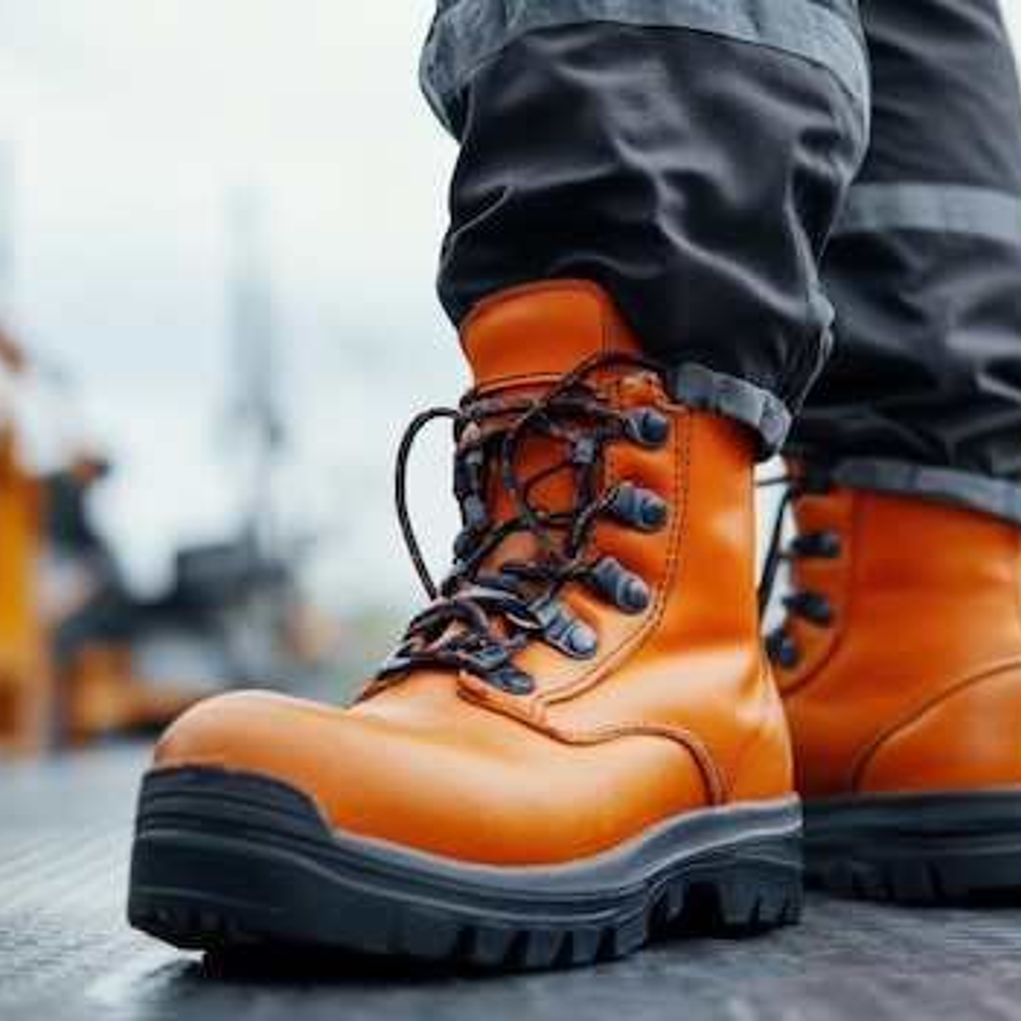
deeper object, the orange work boot at (513, 702) vs the boot heel at (946, 845):
boot heel
point (949, 420) compared to the black rubber sole at (431, 900), nearer:
black rubber sole at (431, 900)
the orange work boot at (513, 702) to the boot heel at (946, 845) straight line (centimetres):
30
the black rubber sole at (431, 900) distance from the black shoelace at (559, 533) (centimetres):
18
sensor-to-boot tongue at (527, 370) distance (centimetres):
99
depth to the black shoelace at (559, 533) (centimetres):
99
